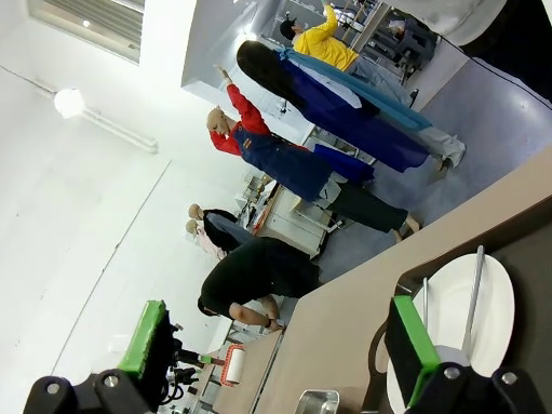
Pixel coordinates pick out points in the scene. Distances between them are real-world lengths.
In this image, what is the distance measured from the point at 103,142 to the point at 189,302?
8.218ft

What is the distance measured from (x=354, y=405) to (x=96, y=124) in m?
5.447

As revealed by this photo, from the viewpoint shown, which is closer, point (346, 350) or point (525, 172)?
point (525, 172)

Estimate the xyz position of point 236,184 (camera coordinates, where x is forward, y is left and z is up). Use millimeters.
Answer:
(5684, 582, 329)

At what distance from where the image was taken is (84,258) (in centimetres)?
445.6

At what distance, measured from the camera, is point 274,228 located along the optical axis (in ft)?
14.885

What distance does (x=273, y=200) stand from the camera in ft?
14.935

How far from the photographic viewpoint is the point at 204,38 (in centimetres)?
416.6

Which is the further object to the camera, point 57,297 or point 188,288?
point 188,288

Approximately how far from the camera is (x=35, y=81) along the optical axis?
15.321ft

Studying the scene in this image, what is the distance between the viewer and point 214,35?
14.288ft

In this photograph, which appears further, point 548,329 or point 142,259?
point 142,259

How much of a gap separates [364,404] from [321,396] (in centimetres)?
16.0

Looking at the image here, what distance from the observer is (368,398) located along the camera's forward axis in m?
0.580

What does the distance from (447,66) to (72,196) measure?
15.157 feet

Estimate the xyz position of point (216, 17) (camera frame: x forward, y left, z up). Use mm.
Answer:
(4110, 693, 2160)

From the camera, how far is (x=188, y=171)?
5639mm

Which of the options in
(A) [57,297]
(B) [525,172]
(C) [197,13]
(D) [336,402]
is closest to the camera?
(B) [525,172]

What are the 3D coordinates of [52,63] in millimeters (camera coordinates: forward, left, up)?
(4522, 3076, 1949)

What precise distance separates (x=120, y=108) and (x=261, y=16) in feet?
8.411

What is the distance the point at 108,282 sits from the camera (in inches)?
177.42

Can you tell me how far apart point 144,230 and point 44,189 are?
144.5cm

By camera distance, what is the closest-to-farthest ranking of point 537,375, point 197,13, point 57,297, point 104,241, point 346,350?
point 537,375 < point 346,350 < point 197,13 < point 57,297 < point 104,241
